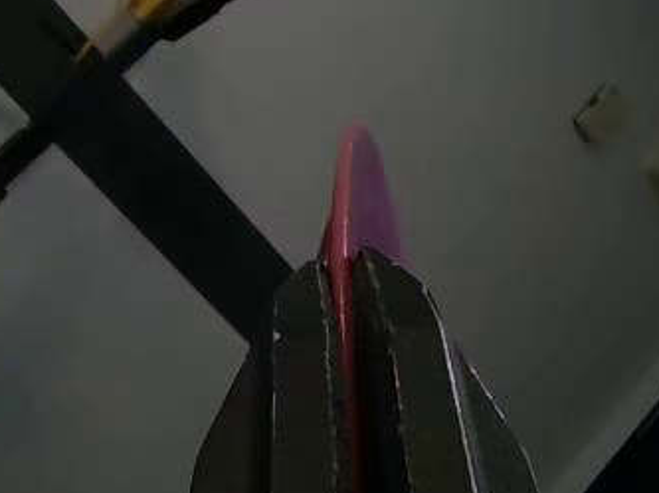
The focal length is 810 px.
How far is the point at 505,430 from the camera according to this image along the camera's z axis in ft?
0.267

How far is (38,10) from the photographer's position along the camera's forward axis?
1407mm

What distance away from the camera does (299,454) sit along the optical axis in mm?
74

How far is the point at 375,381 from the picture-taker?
86 millimetres

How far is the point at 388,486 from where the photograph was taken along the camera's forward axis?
0.246ft

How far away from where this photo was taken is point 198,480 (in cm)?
7.7

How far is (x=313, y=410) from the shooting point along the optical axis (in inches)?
3.09

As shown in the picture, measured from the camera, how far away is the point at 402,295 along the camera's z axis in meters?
0.094
